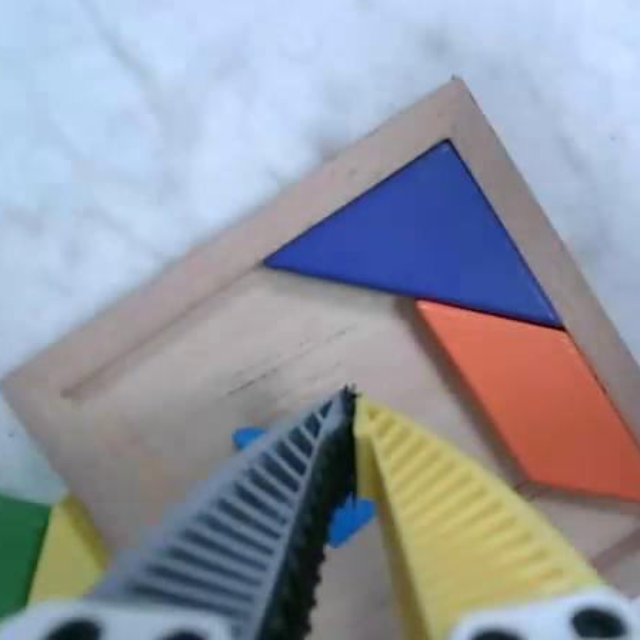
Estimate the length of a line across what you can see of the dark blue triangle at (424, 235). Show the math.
Physical size: about 3.4 cm
Opposite edges: (412, 296), (444, 141)
Apparent size = sqrt((444 - 412)^2 + (296 - 141)^2) = 158 px
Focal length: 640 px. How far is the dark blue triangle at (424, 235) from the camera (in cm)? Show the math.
Depth = focal length * physical size / apparent size = 640 * 3.4 / 158 = 13.8 cm
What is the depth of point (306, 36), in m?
0.144
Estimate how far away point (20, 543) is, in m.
0.139
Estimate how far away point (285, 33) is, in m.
0.144
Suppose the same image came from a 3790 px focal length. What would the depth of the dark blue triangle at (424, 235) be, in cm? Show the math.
Depth = focal length * physical size / apparent size = 3790 * 3.4 / 158 = 81.6 cm
